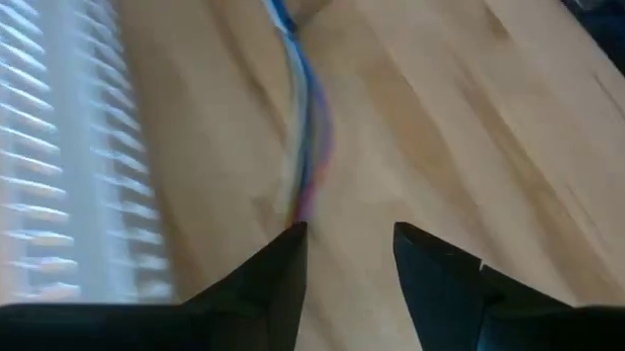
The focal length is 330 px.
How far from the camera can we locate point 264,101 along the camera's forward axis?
0.722 feet

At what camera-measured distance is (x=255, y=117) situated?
8.56 inches

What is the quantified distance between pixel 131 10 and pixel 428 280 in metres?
0.261

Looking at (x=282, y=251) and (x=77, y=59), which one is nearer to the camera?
(x=282, y=251)

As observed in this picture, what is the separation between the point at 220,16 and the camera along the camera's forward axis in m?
0.233

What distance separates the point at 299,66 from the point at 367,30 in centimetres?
5.6

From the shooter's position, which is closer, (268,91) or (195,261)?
(195,261)

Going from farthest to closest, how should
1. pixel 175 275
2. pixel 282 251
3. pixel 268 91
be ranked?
pixel 268 91, pixel 175 275, pixel 282 251

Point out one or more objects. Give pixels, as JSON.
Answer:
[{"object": "cables", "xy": [308, 146]}]

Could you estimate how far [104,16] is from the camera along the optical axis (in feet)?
0.755

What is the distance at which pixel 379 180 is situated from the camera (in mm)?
210

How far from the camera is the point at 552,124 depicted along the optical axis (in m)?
0.221

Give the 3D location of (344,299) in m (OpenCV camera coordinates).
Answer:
(0.019, 0.074, 0.194)

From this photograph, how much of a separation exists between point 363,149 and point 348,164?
0.014 metres

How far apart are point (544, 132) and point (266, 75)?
0.636 ft

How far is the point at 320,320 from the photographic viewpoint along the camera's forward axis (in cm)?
19.2

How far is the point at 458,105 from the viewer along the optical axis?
222mm

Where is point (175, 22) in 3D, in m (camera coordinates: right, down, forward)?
(-0.096, -0.107, 0.231)
